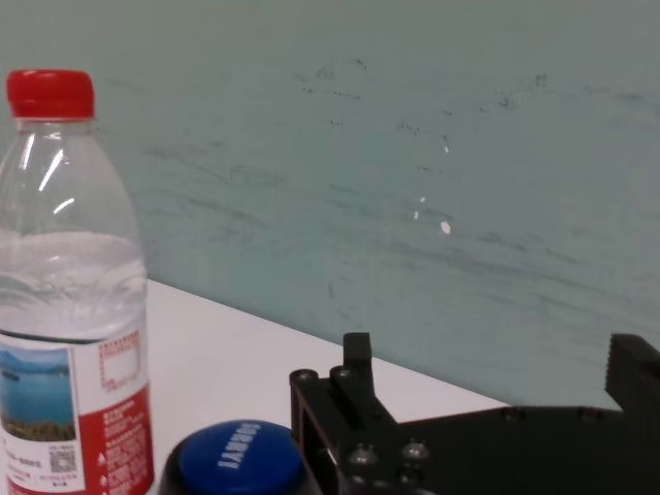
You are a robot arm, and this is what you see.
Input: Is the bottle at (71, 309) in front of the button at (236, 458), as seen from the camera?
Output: yes
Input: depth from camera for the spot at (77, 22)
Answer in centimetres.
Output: 69.4 cm.
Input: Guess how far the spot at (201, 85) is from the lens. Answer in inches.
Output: I'd say 23.5 in.
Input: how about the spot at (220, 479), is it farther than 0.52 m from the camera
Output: no
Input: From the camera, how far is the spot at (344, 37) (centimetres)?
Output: It's about 48.8 cm away.
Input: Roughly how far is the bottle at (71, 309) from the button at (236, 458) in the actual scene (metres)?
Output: Approximately 0.120 m.
